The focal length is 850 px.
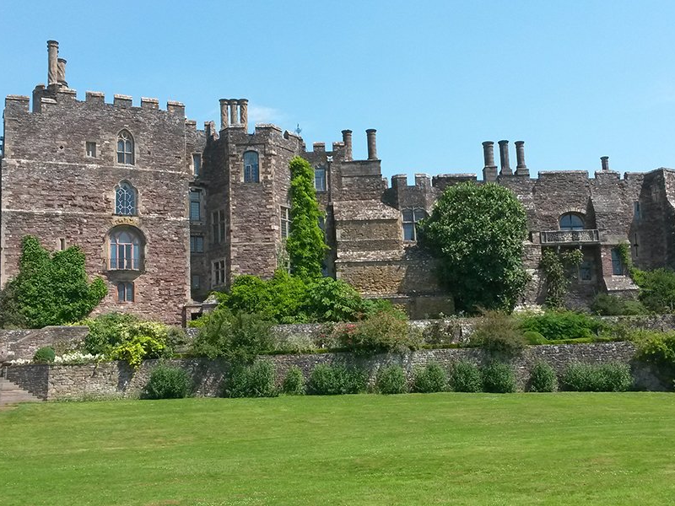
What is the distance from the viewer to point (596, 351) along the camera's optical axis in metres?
31.9

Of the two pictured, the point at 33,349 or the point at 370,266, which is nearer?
the point at 33,349

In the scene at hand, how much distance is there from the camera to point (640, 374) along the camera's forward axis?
31.5 metres

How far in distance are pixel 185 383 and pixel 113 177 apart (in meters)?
16.0

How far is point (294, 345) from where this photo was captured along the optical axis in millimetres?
32078

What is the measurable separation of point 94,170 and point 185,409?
1952cm

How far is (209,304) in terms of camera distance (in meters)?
41.5

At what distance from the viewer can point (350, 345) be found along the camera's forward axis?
31.5 meters

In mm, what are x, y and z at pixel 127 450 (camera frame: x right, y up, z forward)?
(-4656, -4406, 19194)

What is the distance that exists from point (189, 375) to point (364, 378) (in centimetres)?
622

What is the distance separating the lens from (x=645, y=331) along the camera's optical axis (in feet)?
113

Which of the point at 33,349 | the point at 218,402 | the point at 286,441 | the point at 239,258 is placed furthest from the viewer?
the point at 239,258

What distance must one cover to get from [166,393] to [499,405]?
37.4ft

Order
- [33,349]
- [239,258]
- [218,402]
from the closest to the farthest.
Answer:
[218,402] → [33,349] → [239,258]

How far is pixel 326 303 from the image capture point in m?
39.2

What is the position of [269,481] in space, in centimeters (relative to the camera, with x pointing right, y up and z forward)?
(-113, -383, 1431)

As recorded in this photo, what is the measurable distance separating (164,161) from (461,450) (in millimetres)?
29849

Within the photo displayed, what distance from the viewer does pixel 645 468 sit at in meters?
13.9

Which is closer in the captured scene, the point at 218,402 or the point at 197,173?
the point at 218,402

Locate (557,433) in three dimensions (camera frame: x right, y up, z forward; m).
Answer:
(5.02, -4.14, 19.12)

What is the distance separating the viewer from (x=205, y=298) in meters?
44.7

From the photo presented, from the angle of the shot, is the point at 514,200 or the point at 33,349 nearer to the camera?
the point at 33,349

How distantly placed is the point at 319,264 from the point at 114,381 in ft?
53.0
